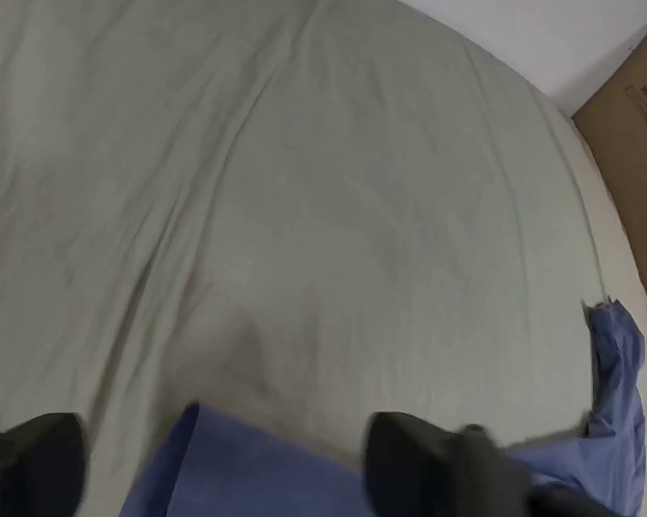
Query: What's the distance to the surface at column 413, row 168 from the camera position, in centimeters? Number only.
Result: 27.4
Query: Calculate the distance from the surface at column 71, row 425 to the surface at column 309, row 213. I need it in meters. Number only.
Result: 0.166
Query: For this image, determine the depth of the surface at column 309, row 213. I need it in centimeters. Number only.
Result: 20.6
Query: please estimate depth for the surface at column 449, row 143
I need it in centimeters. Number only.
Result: 32.2
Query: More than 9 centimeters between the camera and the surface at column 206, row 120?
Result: yes
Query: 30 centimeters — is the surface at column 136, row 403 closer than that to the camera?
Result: yes
